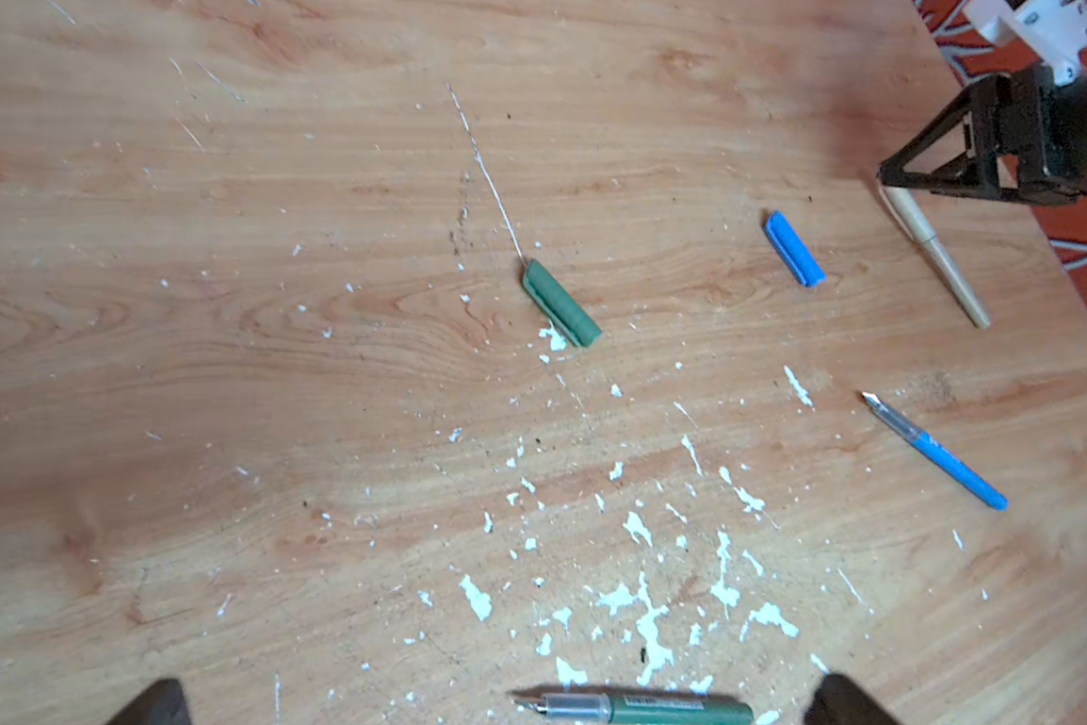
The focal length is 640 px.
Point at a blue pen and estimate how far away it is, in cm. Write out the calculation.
Position in the image: (888, 413)
Endpoints: (863, 392), (1005, 509)
Apparent size = sqrt((1005 - 863)^2 + (509 - 392)^2) = 184 px
Physical size ≈ 12.2 cm
Depth = focal length * physical size / apparent size = 640 * 12.2 / 184 = 42.4 cm
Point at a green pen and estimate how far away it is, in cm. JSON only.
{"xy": [561, 704], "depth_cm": 29.0}
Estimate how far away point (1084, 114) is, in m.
0.38
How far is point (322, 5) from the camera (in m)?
0.41
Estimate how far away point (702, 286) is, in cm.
42.6
